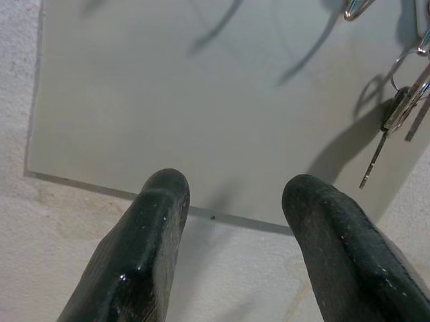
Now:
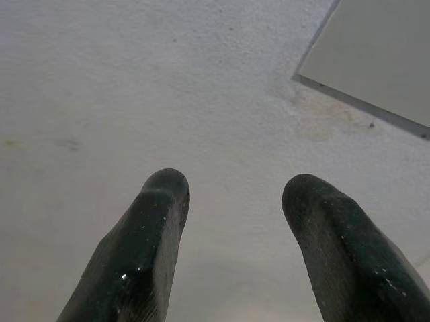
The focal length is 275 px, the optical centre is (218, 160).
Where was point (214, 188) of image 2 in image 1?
out of view
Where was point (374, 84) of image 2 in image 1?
[128, 172]
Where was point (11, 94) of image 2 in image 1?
out of view
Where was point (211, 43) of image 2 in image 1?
out of view
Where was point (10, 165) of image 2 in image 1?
out of view
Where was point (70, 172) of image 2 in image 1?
out of view
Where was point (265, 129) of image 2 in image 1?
[18, 234]
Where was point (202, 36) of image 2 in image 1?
out of view
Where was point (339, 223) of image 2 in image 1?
on the gripper
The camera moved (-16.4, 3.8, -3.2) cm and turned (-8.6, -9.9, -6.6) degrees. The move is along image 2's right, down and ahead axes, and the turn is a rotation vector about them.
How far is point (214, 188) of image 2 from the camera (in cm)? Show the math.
In image 1: out of view, so can't triangulate
Depth ≈ 31.0 cm
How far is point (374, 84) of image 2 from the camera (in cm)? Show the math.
In image 1: (128, 172)
Lens distortion: small
With the camera's turn undone = (128, 172) rotated by (8.6, 9.9, 6.6) degrees = (179, 124)
Parallax in x = 179 - 374 = -195 px
Pixels from centre = 179 - 218 = -39 px
Depth = (focal length * move right - pixels from centre * move ahead) / parallax = (275 * (-16.4) - (-39) * (-3.2)) / (-195) = (-4510 - 124.8) / (-195) = -4634.8 / (-195) = 23.8 cm
